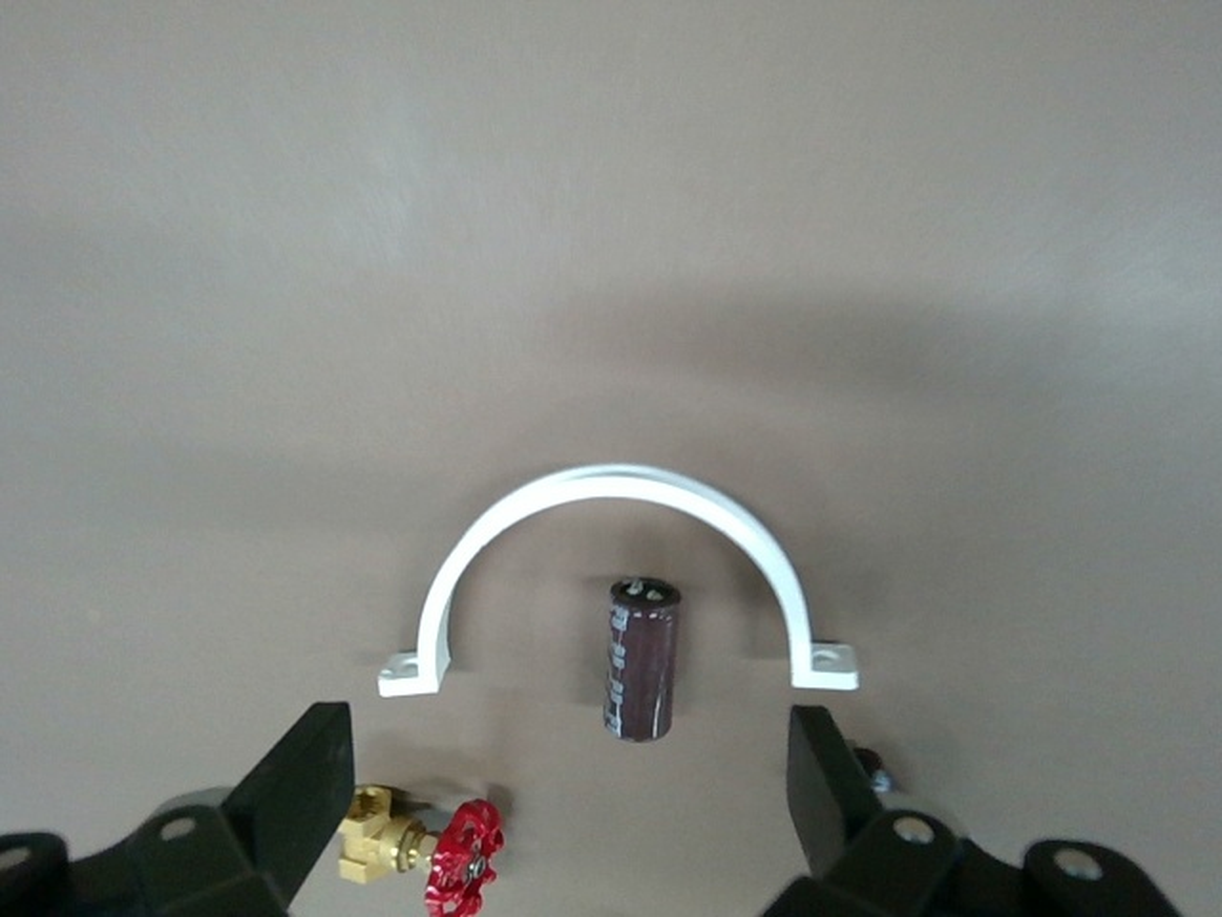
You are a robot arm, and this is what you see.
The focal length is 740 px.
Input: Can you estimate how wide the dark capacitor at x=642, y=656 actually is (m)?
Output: Roughly 0.027m.
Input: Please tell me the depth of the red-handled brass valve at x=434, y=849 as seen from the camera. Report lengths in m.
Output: Around 0.310m.
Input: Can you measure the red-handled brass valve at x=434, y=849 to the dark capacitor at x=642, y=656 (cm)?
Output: Best guess: 12.2cm.
